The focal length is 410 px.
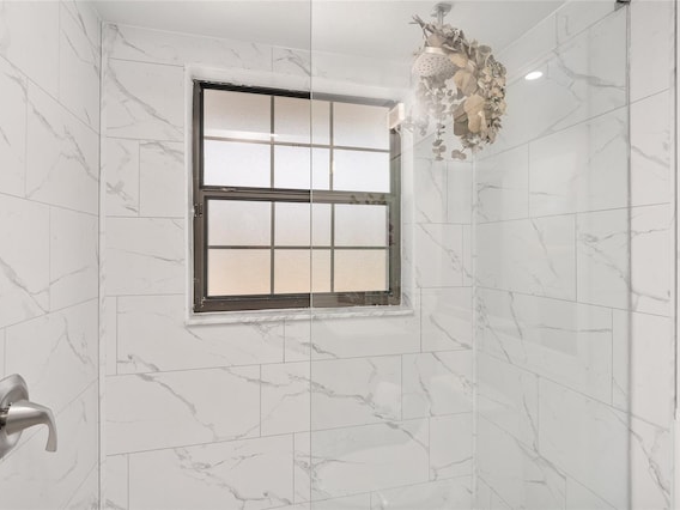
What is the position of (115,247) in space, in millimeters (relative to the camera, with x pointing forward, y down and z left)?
(1613, -31, 889)

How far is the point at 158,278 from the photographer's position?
165cm

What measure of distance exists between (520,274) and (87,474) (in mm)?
1619

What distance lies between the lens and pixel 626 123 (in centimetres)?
116

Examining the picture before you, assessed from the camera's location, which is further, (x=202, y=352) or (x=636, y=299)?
(x=202, y=352)

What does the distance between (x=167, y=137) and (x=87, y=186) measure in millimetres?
364

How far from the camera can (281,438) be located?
173 centimetres

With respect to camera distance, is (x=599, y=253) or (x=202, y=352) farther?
(x=202, y=352)

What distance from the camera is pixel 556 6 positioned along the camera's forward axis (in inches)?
45.9

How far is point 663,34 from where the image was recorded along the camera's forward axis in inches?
42.2

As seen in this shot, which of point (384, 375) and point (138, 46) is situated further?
point (138, 46)

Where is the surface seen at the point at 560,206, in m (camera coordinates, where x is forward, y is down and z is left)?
(1.17, -0.14, -0.63)

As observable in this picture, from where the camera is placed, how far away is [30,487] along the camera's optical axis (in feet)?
3.48

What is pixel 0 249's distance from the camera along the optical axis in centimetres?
94

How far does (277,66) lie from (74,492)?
1783 millimetres

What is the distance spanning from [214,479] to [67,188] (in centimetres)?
124

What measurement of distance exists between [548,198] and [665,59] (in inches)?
17.3

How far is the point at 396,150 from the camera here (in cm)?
105

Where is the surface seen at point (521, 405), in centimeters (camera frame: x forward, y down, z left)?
(115, 42, -51)

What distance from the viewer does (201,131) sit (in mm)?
1827

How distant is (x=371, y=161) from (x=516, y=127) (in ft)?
1.37
